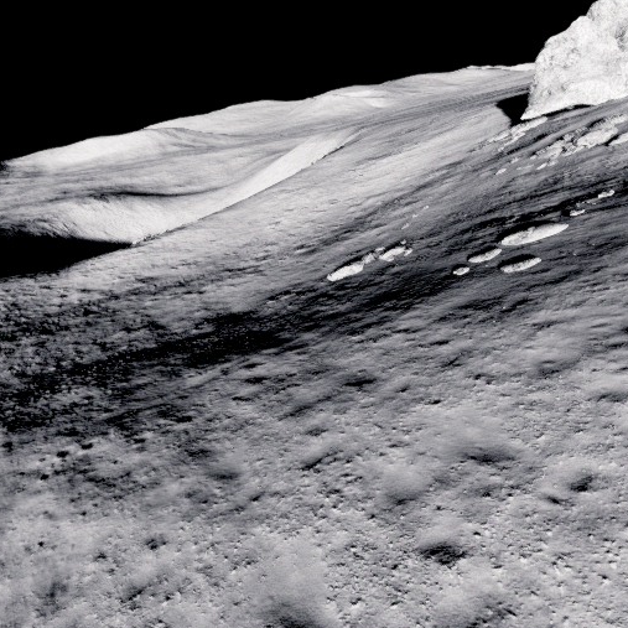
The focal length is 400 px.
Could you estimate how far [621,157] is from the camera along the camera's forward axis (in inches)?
737

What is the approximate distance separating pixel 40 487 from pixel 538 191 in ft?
77.6

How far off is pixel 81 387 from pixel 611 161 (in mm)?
26828

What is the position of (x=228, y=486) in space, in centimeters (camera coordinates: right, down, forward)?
(-199, 400, 901)

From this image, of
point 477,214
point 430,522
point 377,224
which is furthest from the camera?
point 377,224

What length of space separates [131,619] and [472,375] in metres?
8.27

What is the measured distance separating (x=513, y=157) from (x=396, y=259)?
1409 centimetres

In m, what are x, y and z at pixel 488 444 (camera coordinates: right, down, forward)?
(3.21, 2.41, 7.33)

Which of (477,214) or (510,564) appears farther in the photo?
(477,214)

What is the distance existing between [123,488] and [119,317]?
21.7 m

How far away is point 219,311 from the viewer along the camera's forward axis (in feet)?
79.0

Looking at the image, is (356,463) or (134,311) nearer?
(356,463)

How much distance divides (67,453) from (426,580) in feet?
40.9

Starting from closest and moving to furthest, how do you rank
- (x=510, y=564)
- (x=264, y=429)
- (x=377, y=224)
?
(x=510, y=564) < (x=264, y=429) < (x=377, y=224)

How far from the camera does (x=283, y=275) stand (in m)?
26.9

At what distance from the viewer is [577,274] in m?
11.0

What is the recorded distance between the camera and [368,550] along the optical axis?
21.0 feet

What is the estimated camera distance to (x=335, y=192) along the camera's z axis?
43.4 meters

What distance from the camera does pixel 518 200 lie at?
19862 millimetres

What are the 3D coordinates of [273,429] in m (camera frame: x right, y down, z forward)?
(-1.09, 3.04, 10.29)

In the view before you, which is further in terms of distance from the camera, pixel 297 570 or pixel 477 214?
pixel 477 214

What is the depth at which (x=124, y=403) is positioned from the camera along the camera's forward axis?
15.4 m

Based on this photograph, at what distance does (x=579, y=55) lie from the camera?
30.7 meters
